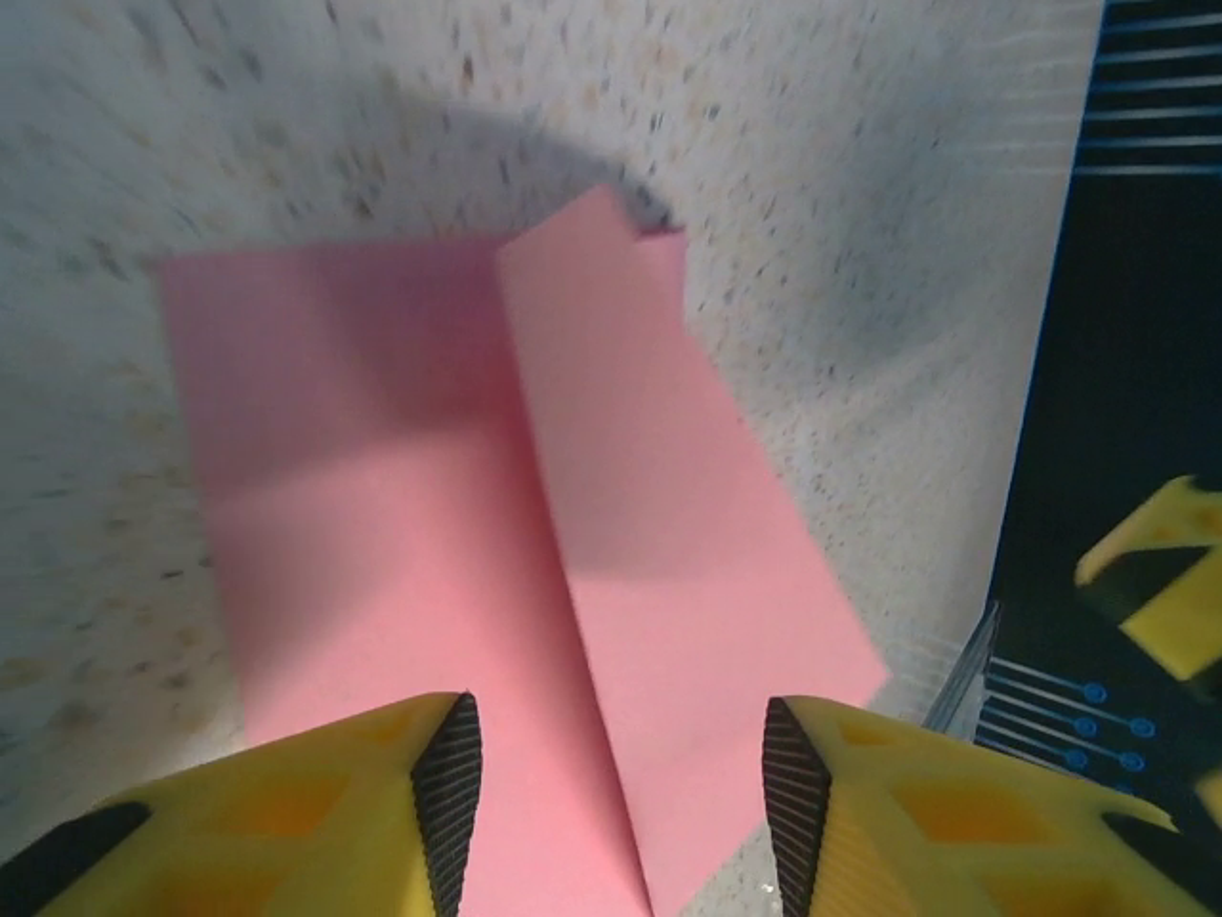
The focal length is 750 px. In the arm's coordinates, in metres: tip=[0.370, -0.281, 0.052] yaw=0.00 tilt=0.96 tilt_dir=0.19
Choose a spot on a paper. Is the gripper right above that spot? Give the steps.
Paper: at (379, 516)
Spot straight below the gripper: (417, 632)
Offset right in the image ≈ -0.005 m
Offset up in the image ≈ 0.022 m
Image right, in the arm's axes = (cos(yaw), sin(yaw)) = (cos(0.00), sin(0.00)) = (1.000, 0.000)
Image up, in the arm's axes = (-sin(yaw), cos(yaw)) = (0.000, 1.000)
Move = offset right × image right + offset up × image up = -0.005 × (1.000, 0.000) + 0.022 × (0.000, 1.000) = (-0.005, 0.022) m
Goal = tip + move = (0.370, -0.281) + (-0.005, 0.022) = (0.365, -0.259) m
Distance to move = √((-0.005)² + 0.022²) = 0.023 m
Lined up (within 0.02 m)? 0.023 ≥ 0.02, so no
